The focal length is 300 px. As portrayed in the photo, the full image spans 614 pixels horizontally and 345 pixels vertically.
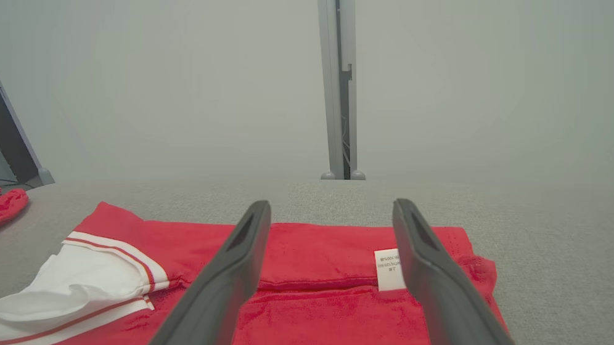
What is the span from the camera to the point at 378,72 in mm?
667

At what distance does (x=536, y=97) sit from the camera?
60.1 cm

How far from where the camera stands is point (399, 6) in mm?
602

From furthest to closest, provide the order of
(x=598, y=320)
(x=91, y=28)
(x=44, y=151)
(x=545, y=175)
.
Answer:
1. (x=44, y=151)
2. (x=91, y=28)
3. (x=545, y=175)
4. (x=598, y=320)

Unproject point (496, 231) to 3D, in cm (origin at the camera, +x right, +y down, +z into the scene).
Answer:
(20.0, 6.2, 30.6)

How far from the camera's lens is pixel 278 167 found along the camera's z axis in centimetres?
82.2

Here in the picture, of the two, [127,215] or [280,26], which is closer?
[127,215]

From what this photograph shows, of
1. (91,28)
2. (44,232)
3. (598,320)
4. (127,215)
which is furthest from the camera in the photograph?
(91,28)

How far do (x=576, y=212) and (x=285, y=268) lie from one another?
34.3 cm

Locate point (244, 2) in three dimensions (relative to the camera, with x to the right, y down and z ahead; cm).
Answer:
(-13.3, -36.2, 66.6)

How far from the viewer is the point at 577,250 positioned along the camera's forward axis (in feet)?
0.887

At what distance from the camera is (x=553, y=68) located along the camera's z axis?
22.50 inches

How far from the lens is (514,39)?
0.571 meters

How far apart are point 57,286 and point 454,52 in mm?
711

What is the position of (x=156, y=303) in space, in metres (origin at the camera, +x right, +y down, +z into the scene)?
(-0.123, 0.108, 0.253)

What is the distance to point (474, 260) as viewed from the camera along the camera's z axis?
0.741 feet

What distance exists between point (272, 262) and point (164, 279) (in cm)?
8.8

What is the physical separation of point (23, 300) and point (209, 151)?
2.096 feet

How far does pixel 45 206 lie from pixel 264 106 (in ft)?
1.506

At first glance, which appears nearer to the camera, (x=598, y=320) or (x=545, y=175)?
(x=598, y=320)

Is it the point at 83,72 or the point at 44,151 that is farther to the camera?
the point at 44,151

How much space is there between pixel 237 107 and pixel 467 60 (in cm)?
53.2

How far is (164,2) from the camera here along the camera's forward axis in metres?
0.705
